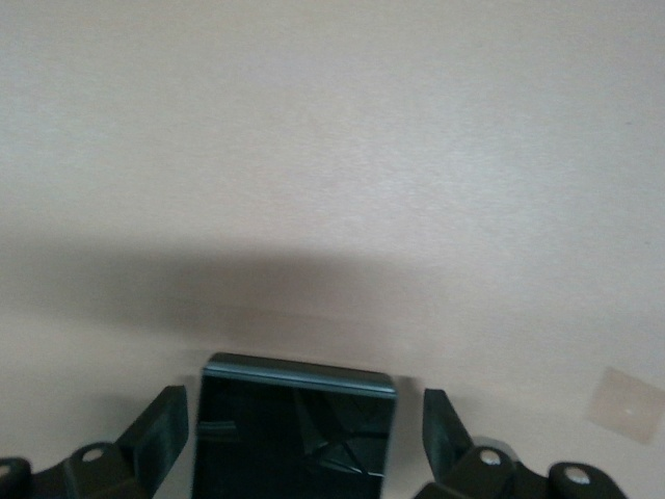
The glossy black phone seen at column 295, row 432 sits 15cm from the camera.
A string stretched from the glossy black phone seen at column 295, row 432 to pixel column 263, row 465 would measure 2cm.
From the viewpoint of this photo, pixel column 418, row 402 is 16cm away.
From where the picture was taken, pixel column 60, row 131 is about 16cm away.
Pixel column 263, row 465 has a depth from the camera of 15cm.
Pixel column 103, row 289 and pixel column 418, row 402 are 14cm apart.
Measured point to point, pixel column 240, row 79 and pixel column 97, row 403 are 14cm apart.
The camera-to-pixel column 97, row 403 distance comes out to 16cm.
